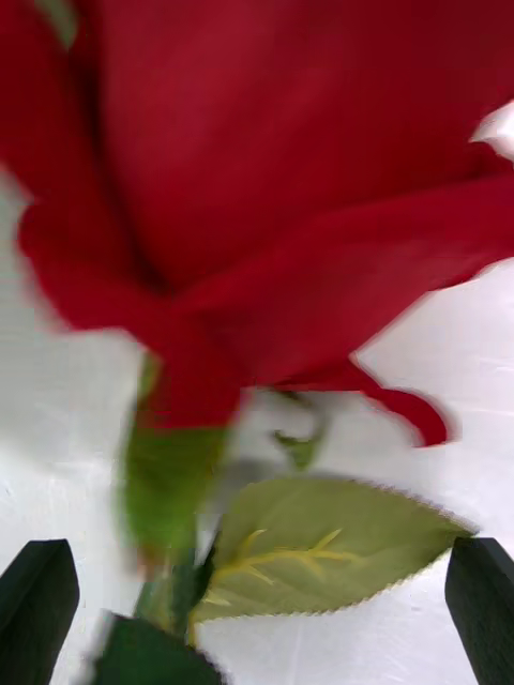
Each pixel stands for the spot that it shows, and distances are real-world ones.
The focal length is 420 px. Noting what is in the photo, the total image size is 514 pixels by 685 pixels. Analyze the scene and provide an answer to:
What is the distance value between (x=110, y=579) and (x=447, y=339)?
11.8 centimetres

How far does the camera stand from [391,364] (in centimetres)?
10.3

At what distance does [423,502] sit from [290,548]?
0.126 ft

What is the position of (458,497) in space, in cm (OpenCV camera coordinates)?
(5.4, 4.0, 10.8)

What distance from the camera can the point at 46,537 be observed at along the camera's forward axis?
0.126m

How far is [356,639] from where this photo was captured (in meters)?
0.121

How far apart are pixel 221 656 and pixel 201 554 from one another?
49 millimetres

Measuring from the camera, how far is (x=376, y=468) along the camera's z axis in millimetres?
109

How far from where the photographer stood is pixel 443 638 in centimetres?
11.7

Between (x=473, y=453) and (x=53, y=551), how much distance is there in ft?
0.333

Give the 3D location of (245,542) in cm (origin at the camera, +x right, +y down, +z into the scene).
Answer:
(-0.1, 4.7, 9.9)

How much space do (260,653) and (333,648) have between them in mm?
22

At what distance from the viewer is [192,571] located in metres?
0.104

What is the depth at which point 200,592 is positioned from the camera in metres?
0.105

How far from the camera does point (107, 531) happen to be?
12.3cm

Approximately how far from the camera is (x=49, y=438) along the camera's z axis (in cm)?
11.9

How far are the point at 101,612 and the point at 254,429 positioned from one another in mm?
81

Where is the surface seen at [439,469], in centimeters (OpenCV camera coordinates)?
(4.8, 3.2, 10.7)
